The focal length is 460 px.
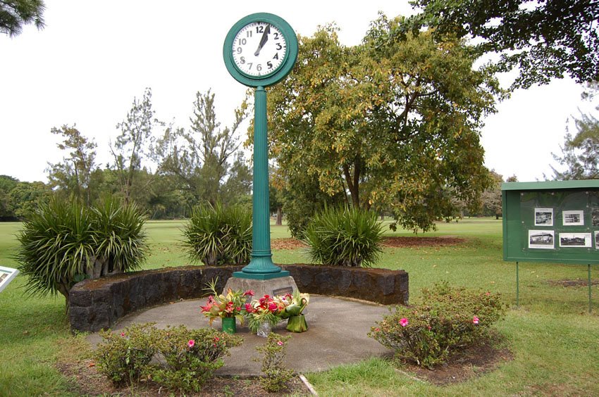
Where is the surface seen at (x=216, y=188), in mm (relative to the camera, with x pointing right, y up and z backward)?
(-6248, 718, -35031)

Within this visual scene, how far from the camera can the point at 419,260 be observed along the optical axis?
1571 cm

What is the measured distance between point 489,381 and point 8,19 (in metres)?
20.0

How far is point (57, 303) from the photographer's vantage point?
27.5 feet

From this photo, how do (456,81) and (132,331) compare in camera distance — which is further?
(456,81)

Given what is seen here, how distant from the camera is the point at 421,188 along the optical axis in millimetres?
17109

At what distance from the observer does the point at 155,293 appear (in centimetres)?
716

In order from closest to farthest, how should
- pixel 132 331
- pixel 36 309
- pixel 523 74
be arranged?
1. pixel 132 331
2. pixel 36 309
3. pixel 523 74

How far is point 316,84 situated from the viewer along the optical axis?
61.9 ft

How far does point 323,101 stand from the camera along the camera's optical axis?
18906 millimetres

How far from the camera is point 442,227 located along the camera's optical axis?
47.0 metres

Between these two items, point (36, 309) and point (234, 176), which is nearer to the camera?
point (36, 309)

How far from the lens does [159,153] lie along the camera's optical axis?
126 ft

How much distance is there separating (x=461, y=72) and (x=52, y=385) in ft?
56.3

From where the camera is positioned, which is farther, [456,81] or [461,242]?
[461,242]

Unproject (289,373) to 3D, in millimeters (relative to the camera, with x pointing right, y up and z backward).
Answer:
(-78, -1427, -3783)

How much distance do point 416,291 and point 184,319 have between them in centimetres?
488

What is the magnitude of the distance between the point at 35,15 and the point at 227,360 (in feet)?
57.0

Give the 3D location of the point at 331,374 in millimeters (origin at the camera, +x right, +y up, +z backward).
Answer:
(280, -1543, -4059)

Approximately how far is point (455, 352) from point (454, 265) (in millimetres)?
10315

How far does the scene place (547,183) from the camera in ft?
24.3

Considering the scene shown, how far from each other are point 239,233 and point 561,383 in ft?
17.8

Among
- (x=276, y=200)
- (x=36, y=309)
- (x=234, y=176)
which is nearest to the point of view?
(x=36, y=309)
